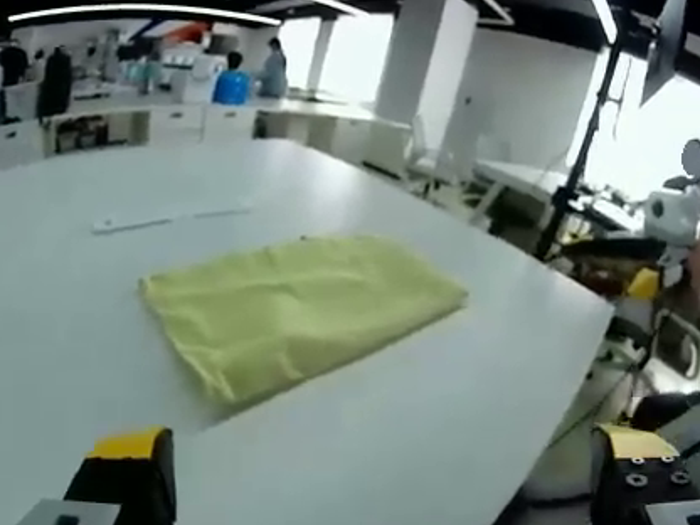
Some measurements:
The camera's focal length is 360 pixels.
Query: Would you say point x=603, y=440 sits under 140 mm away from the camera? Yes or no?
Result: Yes.
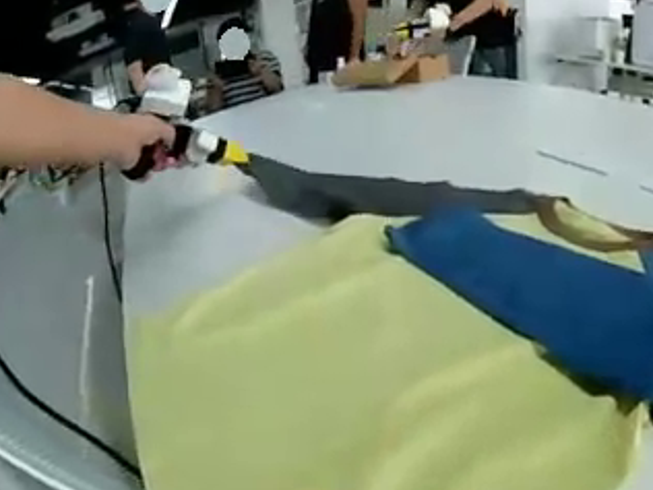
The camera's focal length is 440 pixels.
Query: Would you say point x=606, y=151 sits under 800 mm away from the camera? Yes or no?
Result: Yes.
